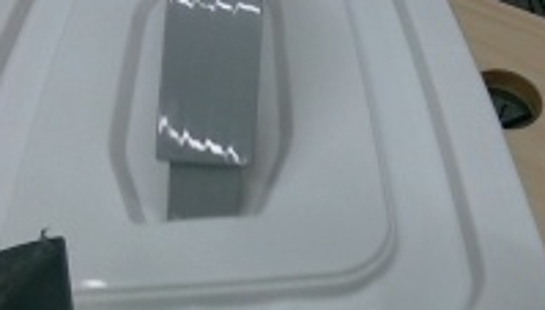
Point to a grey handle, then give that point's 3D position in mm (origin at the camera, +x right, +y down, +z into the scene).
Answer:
[209,64], at (-18, -27, 184)

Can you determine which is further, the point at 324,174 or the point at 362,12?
the point at 362,12

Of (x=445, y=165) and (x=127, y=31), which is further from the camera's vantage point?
(x=127, y=31)

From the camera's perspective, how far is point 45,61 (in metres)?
0.23

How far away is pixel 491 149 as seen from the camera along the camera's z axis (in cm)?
18.4

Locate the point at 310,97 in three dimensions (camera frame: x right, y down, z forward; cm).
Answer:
(1.4, -1.9, 20.7)

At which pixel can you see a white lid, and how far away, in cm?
[195, 204], 18.2 cm

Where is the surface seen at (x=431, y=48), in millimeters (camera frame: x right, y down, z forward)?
(57, -37, 212)

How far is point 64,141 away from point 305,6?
10.3 cm

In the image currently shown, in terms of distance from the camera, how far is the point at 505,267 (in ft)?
0.51

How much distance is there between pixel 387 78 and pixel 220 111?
64mm

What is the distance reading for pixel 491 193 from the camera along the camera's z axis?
17.2 cm

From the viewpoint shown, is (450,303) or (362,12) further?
(362,12)

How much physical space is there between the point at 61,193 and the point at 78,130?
0.03m

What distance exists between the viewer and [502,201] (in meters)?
0.17

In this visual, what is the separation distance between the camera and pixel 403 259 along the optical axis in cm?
16.5

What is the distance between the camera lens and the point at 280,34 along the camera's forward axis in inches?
8.95

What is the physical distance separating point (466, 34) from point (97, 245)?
1.031 ft

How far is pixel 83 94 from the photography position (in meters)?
0.21
